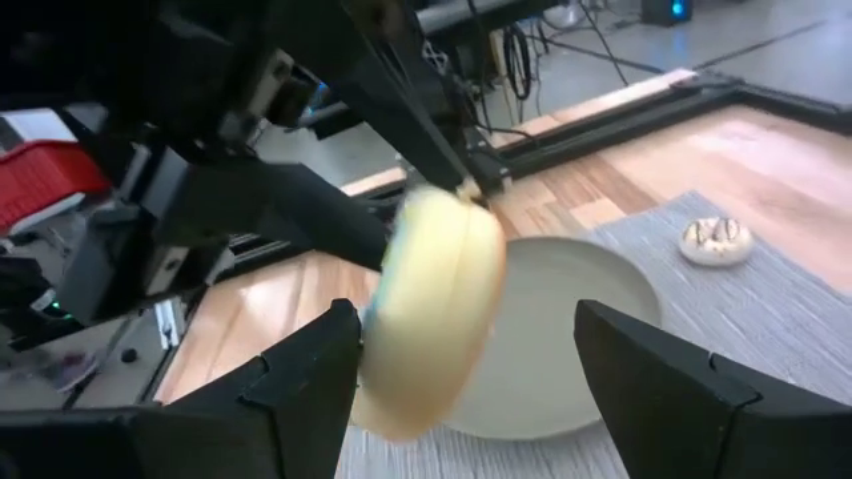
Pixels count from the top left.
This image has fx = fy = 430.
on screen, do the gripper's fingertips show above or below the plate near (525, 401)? above
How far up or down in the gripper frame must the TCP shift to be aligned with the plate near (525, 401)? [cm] down by 14.2 cm
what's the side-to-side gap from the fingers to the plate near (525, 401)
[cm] right by 5.3 cm
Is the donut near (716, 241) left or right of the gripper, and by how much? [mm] right by 213 mm
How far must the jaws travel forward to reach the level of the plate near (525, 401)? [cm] 13.3 cm
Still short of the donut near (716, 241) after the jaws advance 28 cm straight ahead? no
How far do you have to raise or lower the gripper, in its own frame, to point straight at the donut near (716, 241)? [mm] down by 60 mm
